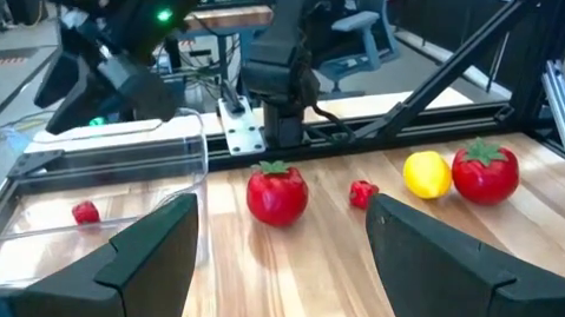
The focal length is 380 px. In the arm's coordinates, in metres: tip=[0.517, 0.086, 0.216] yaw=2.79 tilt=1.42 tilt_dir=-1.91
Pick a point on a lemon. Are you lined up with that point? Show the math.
Lemon: at (427, 172)
Going straight down, the gripper lands: below the picture
Error right in the picture ≈ 0.170 m
Error up in the picture ≈ 0.277 m
Picture right, in the arm's axes = (cos(yaw), sin(yaw)) = (cos(2.79), sin(2.79)) = (-0.939, 0.344)
Picture up, in the arm's axes = (-sin(yaw), cos(yaw)) = (-0.344, -0.939)
Move = error right × picture right + error up × picture up = 0.170 × (-0.939, 0.344) + 0.277 × (-0.344, -0.939) = (-0.255, -0.202) m
New position = tip + move = (0.517, 0.086) + (-0.255, -0.202) = (0.262, -0.116) m
Distance to move = √((-0.255)² + (-0.202)²) = 0.325 m
Lined up (within 0.02 m)? 0.325 ≥ 0.02, so no
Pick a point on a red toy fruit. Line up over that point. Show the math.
Red toy fruit: at (277, 186)
Going straight down, the gripper lands: below the picture
Error right in the picture ≈ 0.001 m
Error up in the picture ≈ 0.242 m
Picture right, in the arm's axes = (cos(yaw), sin(yaw)) = (cos(2.79), sin(2.79)) = (-0.939, 0.344)
Picture up, in the arm's axes = (-sin(yaw), cos(yaw)) = (-0.344, -0.939)
Move = error right × picture right + error up × picture up = 0.001 × (-0.939, 0.344) + 0.242 × (-0.344, -0.939) = (-0.084, -0.227) m
New position = tip + move = (0.517, 0.086) + (-0.084, -0.227) = (0.433, -0.141) m
Distance to move = √((-0.084)² + (-0.227)²) = 0.242 m
Already lined up (within 0.02 m)? 0.242 ≥ 0.02, so no
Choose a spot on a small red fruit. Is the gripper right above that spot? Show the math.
Small red fruit: at (86, 213)
Going straight down, the gripper lands: below the picture
Error right in the picture ≈ -0.217 m
Error up in the picture ≈ 0.254 m
Picture right, in the arm's axes = (cos(yaw), sin(yaw)) = (cos(2.79), sin(2.79)) = (-0.939, 0.344)
Picture up, in the arm's axes = (-sin(yaw), cos(yaw)) = (-0.344, -0.939)
Move = error right × picture right + error up × picture up = -0.217 × (-0.939, 0.344) + 0.254 × (-0.344, -0.939) = (0.116, -0.313) m
New position = tip + move = (0.517, 0.086) + (0.116, -0.313) = (0.633, -0.227) m
Distance to move = √(0.116² + (-0.313)²) = 0.334 m
Lined up (within 0.02 m)? 0.334 ≥ 0.02, so no
